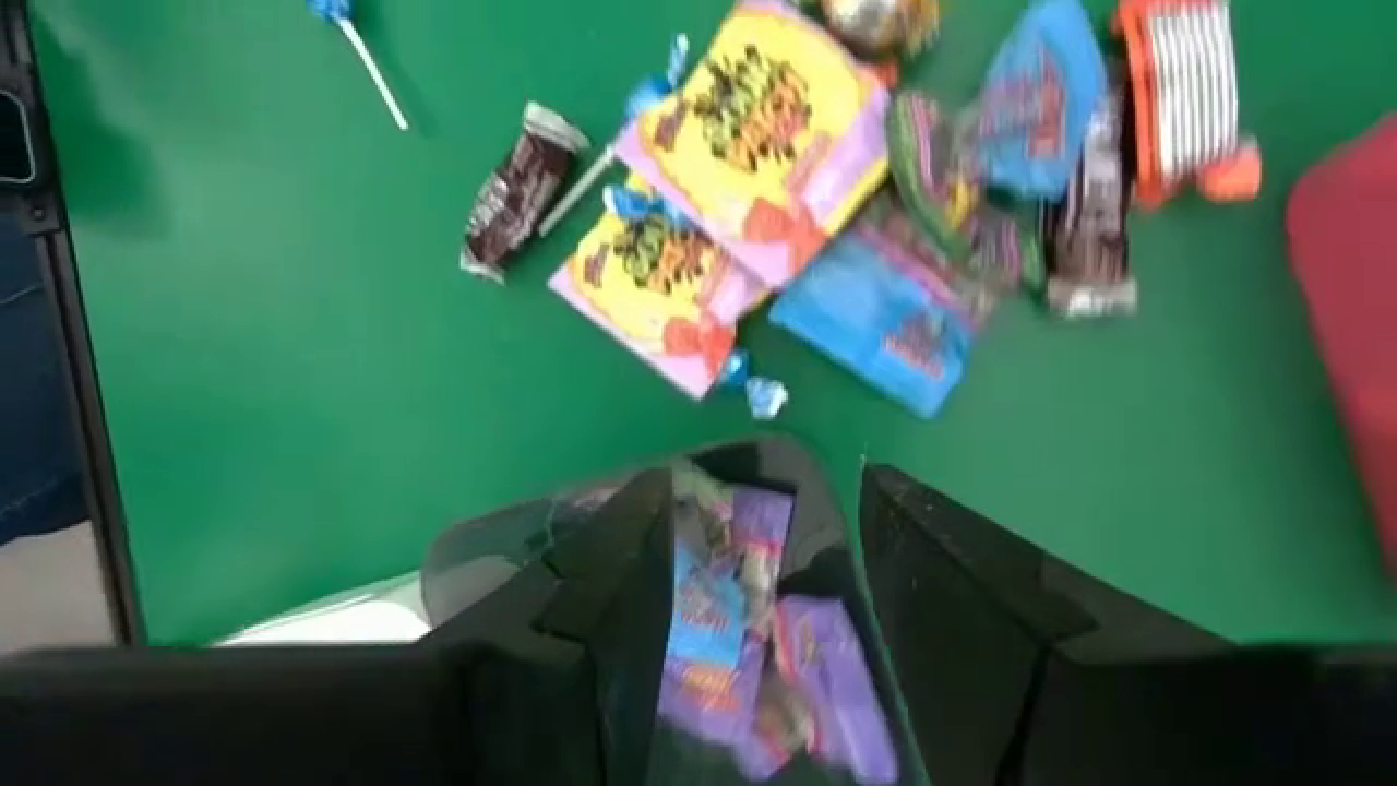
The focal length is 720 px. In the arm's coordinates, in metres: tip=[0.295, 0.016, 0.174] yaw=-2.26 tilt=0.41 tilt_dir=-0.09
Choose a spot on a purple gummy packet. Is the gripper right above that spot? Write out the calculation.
Purple gummy packet: pixel (821, 664)
Where the gripper would land: (828, 430)
Error right in the image ≈ 0.000 m
Error up in the image ≈ -0.085 m
Image right, in the arm's axes = (cos(yaw), sin(yaw)) = (cos(-2.26), sin(-2.26)) = (-0.636, -0.772)
Image up, in the arm's axes = (-sin(yaw), cos(yaw)) = (0.772, -0.636)
Move = error right × image right + error up × image up = 0.000 × (-0.636, -0.772) + (-0.085) × (0.772, -0.636) = (-0.066, 0.054) m
New position = tip + move = (0.295, 0.016) + (-0.066, 0.054) = (0.229, 0.070) m
Distance to move = √((-0.066)² + 0.054²) = 0.085 m
Lined up (within 0.02 m)? 0.085 ≥ 0.02, so no
